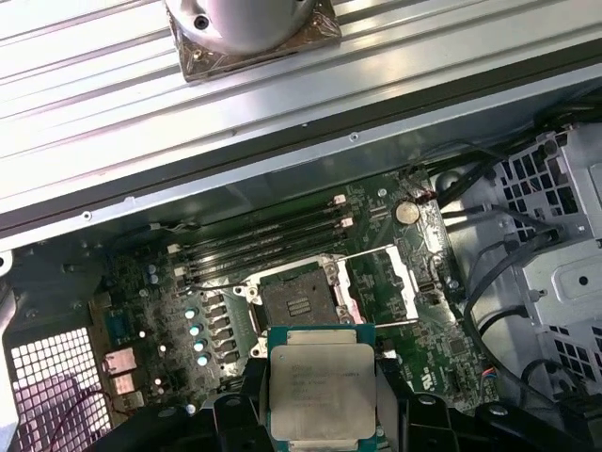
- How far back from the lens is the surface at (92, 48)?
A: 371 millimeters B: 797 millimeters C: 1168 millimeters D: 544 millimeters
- A
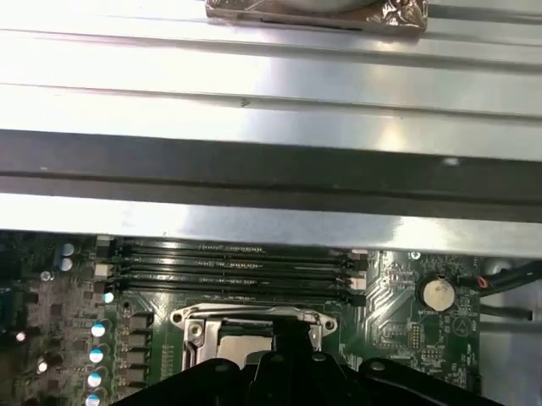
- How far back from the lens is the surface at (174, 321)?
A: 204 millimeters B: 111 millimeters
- A
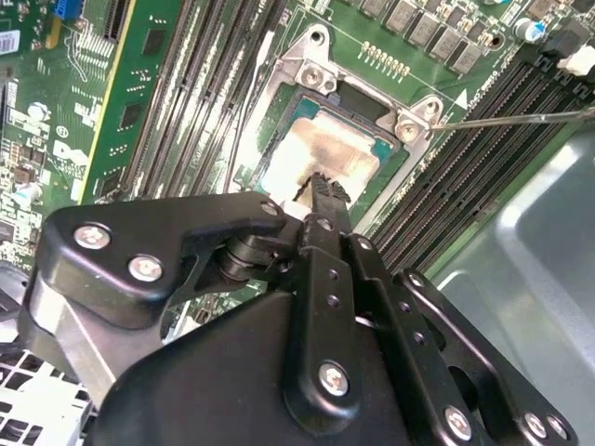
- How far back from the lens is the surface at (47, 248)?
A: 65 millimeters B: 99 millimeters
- A
